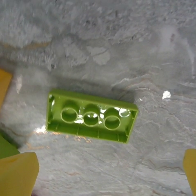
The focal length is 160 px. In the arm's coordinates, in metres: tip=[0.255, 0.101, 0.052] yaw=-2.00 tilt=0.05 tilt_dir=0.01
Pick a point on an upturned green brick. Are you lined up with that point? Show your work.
Upturned green brick: at (91, 115)
Spot straight below the gripper: (110, 129)
Offset right in the image ≈ -0.015 m
Offset up in the image ≈ 0.009 m
Image right, in the arm's axes = (cos(yaw), sin(yaw)) = (cos(-2.00), sin(-2.00)) = (-0.416, -0.909)
Image up, in the arm's axes = (-sin(yaw), cos(yaw)) = (0.909, -0.416)
Move = offset right × image right + offset up × image up = -0.015 × (-0.416, -0.909) + 0.009 × (0.909, -0.416) = (0.014, 0.010) m
Goal = tip + move = (0.255, 0.101) + (0.014, 0.010) = (0.269, 0.111) m
Distance to move = √(0.014² + 0.010²) = 0.017 m
Lined up (within 0.02 m)? 0.017 < 0.02, so yes
